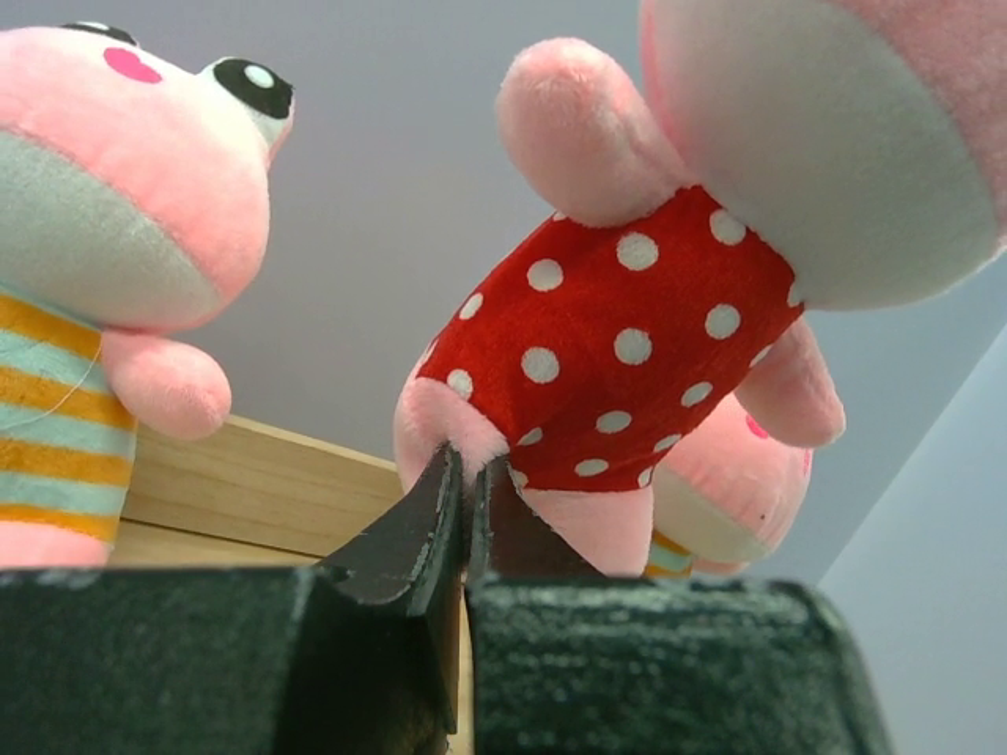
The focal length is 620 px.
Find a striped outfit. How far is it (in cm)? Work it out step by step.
Position in the image: (68, 439)
Edge pixels: (68, 318), (68, 529)
Size in pixels = 529 - 318 = 211 px
Actual size ≈ 6.0 cm
Distance = focal length · actual size / size in pixels = 620 · 6.0 / 211 = 17.6 cm
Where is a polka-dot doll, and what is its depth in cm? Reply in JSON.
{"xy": [806, 158], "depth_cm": 12.0}
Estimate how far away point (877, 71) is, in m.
0.106
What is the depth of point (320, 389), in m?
0.408
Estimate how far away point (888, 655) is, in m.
0.628
